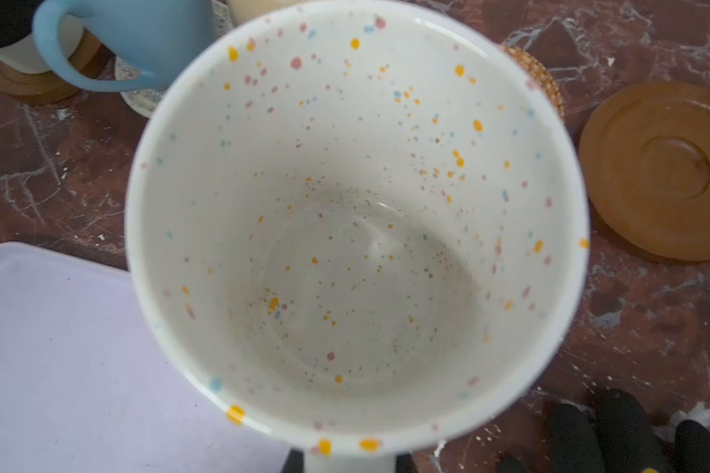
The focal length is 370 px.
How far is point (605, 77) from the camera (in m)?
0.25
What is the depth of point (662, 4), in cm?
26.3
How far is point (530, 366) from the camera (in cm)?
6.2
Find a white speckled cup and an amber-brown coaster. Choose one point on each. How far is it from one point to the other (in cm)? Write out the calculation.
White speckled cup: at (359, 210), depth ~ 14.0 cm
Amber-brown coaster: at (682, 171), depth ~ 22.5 cm
Difference across the image ~ 20.1 cm
Depth difference = 22.5 - 14.0 = 8.5 cm
Straight-line distance = sqrt(difference across the image**2 + depth difference**2) = sqrt(20.1**2 + 8.5**2) = 21.8 cm
